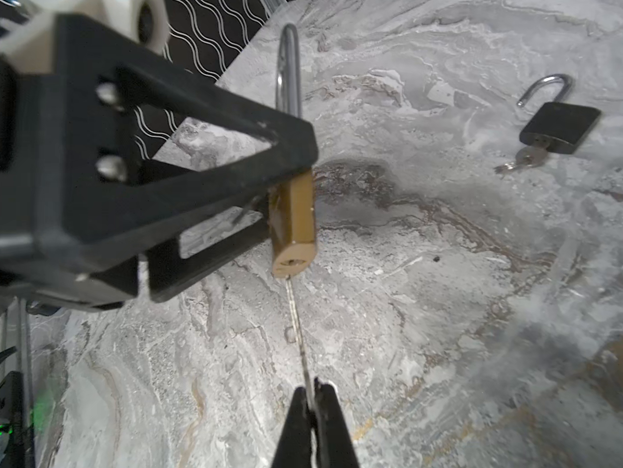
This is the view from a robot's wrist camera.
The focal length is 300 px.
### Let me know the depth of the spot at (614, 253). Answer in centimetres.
The camera sees the spot at (614, 253) at a depth of 15.1 cm.

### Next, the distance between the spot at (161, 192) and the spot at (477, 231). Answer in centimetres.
Straight-line distance, the spot at (161, 192) to the spot at (477, 231): 18.5 cm.

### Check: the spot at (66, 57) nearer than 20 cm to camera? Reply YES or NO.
YES.

